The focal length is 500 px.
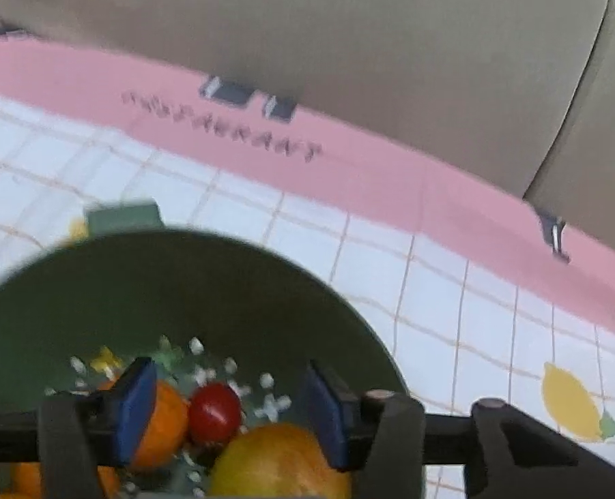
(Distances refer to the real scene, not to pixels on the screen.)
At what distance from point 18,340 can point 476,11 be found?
41.1 cm

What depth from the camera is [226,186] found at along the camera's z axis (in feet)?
1.155

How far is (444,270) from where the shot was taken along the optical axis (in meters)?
0.352

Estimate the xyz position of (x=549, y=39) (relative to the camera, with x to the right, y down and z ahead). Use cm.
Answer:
(21.7, -17.9, 38.5)

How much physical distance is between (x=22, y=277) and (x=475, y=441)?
17.7cm

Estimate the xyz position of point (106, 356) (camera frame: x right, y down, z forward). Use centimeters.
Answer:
(-10.2, 5.5, 24.5)

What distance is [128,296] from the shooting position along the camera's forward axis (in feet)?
0.746

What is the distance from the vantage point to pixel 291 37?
421 mm

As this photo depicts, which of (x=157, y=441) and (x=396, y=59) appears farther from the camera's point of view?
(x=396, y=59)

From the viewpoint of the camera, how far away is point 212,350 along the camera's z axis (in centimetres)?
26.2

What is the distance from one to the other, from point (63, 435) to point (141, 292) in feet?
0.536

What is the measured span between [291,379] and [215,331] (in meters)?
0.045

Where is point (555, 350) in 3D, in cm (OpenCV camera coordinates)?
(18.7, 7.4, 34.7)

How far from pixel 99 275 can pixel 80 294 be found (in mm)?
13

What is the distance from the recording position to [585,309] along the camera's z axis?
1.226 feet

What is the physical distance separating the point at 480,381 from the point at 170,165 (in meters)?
0.257

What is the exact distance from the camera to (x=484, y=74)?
1.338 ft

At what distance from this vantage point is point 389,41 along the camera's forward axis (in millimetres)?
410

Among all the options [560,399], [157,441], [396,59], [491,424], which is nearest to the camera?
[491,424]

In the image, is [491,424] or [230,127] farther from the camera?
[230,127]

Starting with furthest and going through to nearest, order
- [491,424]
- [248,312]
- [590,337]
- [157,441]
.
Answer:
[590,337]
[248,312]
[157,441]
[491,424]

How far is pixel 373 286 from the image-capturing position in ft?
1.074

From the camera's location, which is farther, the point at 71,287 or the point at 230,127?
the point at 230,127
